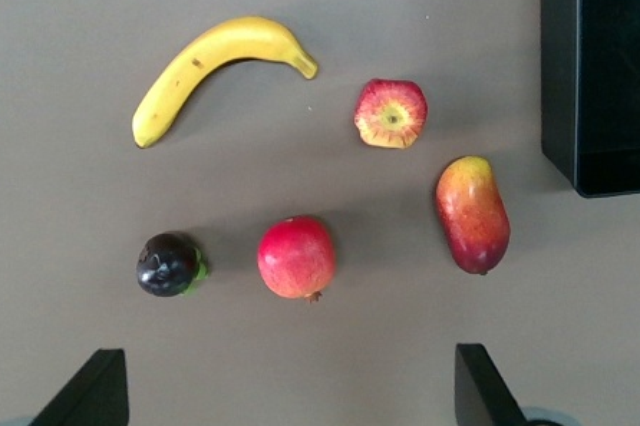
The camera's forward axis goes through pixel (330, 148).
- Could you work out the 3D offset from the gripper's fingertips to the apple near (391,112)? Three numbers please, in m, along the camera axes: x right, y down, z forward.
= (0.065, -0.094, 0.334)
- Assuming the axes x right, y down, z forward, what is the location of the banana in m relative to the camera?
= (-0.080, -0.100, 0.505)
